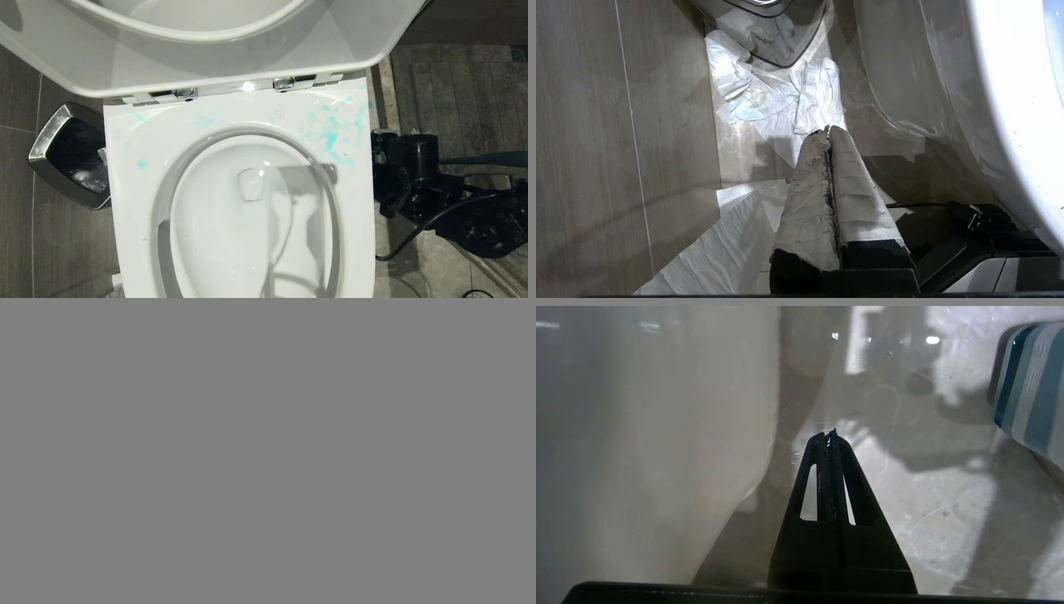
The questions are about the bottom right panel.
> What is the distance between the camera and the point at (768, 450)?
35.9 centimeters
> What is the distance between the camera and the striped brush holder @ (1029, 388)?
22.8 centimeters
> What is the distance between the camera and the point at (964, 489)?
32.2 centimeters
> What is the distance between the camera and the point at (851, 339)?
27.8 centimeters
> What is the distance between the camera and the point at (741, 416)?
34.6 centimeters
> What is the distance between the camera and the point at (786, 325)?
28.4 centimeters
